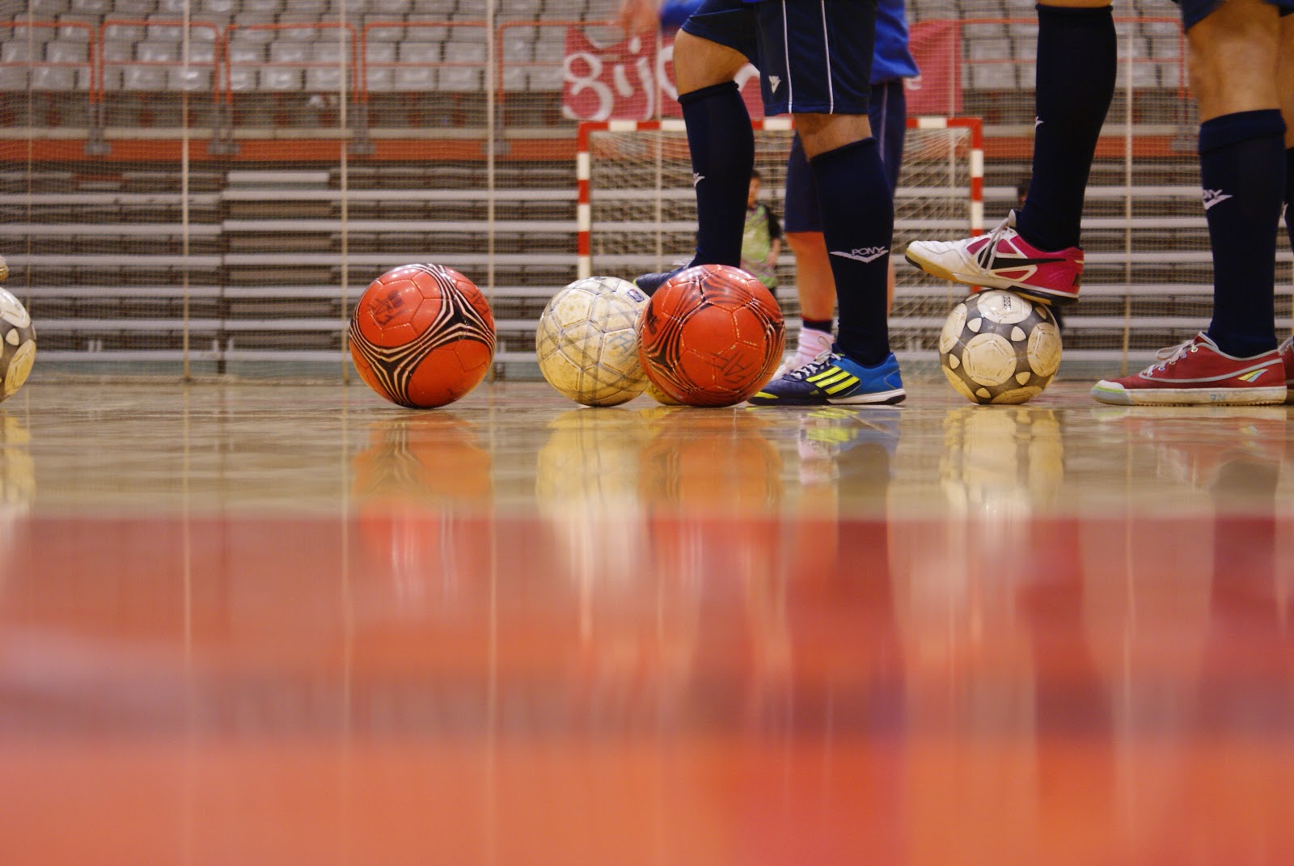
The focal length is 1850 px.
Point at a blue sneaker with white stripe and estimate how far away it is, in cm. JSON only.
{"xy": [835, 383], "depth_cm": 268.1}
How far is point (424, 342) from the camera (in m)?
2.60
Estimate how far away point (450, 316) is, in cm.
261.6
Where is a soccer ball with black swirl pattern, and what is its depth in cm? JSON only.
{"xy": [711, 335], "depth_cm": 250.7}
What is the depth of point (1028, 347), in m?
2.67
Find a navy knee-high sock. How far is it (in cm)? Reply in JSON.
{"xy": [858, 242], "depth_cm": 264.4}
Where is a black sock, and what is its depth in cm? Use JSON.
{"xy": [1244, 226], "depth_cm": 246.4}
